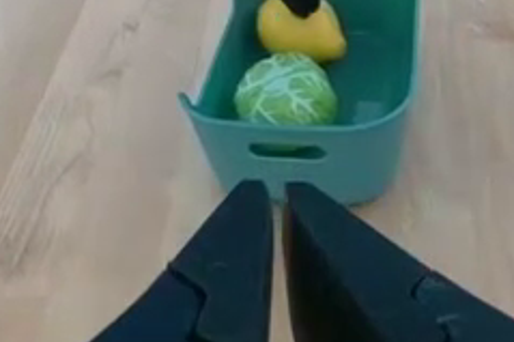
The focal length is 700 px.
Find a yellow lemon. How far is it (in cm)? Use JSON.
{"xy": [308, 35], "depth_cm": 37.7}
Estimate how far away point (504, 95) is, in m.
0.364
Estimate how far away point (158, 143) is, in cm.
37.7
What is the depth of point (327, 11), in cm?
38.5
